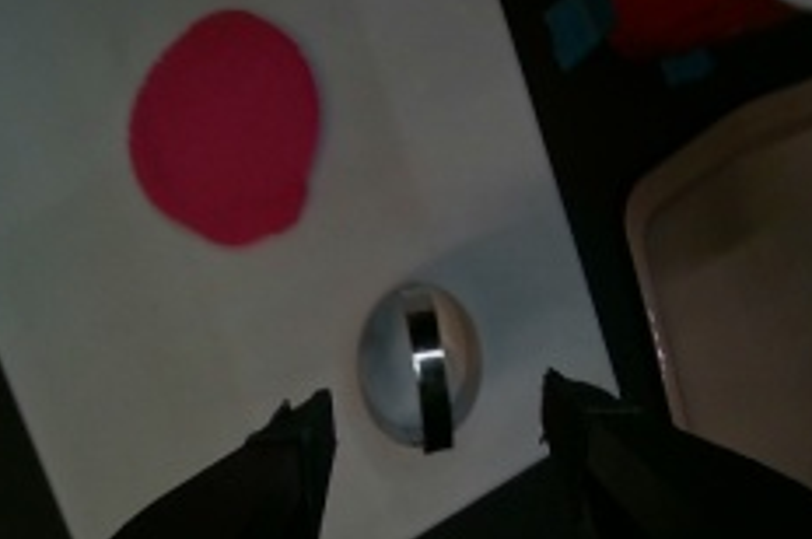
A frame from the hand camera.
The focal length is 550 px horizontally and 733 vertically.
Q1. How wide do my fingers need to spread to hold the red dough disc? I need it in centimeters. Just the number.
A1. 8.6

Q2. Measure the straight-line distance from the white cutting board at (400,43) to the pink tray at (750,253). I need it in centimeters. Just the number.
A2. 19.8

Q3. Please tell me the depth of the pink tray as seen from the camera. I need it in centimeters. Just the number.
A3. 28.4

